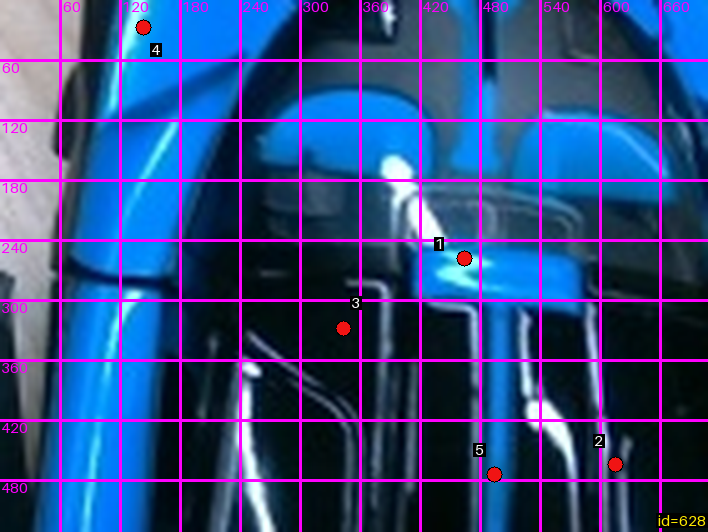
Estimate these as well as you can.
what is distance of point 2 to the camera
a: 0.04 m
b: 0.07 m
b
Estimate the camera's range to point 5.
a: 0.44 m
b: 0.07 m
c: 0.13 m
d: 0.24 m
b
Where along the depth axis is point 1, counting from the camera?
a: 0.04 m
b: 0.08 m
b
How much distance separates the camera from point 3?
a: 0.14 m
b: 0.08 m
b
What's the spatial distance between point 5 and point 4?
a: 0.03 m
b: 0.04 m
b
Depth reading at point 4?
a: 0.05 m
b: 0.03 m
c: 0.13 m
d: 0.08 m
d
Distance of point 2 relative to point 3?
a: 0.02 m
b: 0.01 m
a
